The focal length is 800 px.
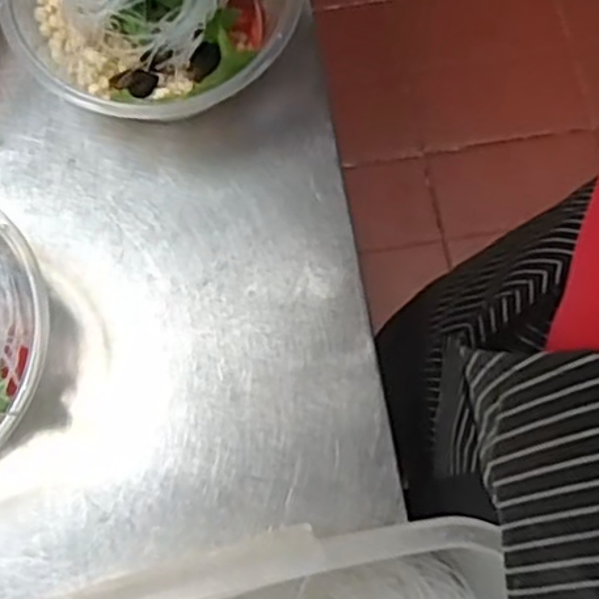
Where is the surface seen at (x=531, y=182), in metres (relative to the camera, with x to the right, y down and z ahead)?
(0.370, -0.191, 1.304)

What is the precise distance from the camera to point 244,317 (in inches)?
18.26

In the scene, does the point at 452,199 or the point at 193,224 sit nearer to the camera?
the point at 193,224

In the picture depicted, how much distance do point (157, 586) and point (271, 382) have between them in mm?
166

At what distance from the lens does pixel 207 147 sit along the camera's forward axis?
48.5 cm

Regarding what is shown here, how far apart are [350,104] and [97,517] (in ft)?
3.287

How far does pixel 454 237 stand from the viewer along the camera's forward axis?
4.146ft

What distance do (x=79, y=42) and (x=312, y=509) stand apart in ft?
0.955

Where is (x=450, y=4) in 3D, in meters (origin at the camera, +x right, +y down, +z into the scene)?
(0.253, -0.502, 1.342)

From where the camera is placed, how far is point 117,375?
0.462 metres

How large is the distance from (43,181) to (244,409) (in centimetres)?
18.5

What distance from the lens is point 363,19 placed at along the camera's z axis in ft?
4.421

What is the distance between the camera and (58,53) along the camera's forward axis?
445 millimetres

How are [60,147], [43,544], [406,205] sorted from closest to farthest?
[43,544], [60,147], [406,205]

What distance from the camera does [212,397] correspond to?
45.7 cm

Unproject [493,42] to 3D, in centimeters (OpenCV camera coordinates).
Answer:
(32.0, -42.9, 132.5)

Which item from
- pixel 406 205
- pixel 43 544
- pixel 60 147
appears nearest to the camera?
pixel 43 544

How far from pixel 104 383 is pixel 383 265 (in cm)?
80.4

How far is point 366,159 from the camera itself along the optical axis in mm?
1299

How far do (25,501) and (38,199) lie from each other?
0.579 feet

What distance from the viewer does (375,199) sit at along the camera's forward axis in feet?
4.184

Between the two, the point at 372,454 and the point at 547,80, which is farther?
the point at 547,80
